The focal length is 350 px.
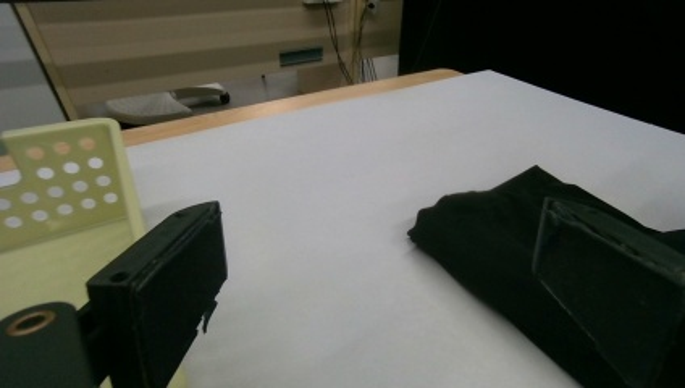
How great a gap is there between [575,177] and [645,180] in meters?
0.072

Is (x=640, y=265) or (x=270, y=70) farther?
(x=270, y=70)

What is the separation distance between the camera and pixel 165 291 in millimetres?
67

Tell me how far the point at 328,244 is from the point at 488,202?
0.135 metres

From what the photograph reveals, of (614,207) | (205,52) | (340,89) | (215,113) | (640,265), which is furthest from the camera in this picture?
(205,52)

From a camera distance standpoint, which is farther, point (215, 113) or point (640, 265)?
point (215, 113)

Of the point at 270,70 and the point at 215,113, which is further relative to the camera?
the point at 270,70

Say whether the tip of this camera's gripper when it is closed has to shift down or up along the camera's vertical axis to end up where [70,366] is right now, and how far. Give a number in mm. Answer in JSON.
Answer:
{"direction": "down", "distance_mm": 17}

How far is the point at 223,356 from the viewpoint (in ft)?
0.647

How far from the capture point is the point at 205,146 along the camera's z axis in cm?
39.1

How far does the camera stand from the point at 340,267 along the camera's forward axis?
25.3 centimetres

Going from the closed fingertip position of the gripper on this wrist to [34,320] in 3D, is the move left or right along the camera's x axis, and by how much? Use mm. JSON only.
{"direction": "left", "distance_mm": 61}

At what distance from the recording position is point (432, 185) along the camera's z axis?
1.120ft

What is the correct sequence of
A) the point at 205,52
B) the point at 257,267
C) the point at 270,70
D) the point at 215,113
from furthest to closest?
the point at 270,70, the point at 205,52, the point at 215,113, the point at 257,267

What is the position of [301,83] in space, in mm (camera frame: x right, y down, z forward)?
(-255, -679, 2148)

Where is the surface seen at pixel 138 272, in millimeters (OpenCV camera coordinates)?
(-36, 14, 62)

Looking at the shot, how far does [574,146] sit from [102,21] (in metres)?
1.347

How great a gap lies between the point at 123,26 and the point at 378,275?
1.318 meters

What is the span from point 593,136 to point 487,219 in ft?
0.898

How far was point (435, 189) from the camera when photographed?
335mm

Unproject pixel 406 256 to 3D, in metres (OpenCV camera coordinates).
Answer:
(0.048, 0.047, 0.264)

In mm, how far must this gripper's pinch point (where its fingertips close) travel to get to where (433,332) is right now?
134

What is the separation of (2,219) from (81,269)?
66 millimetres

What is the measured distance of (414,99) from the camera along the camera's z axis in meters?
0.525

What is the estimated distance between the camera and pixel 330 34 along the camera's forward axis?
154.1 cm

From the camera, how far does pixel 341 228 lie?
287mm

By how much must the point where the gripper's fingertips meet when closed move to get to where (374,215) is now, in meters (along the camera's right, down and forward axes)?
(0.017, 0.011, 0.188)
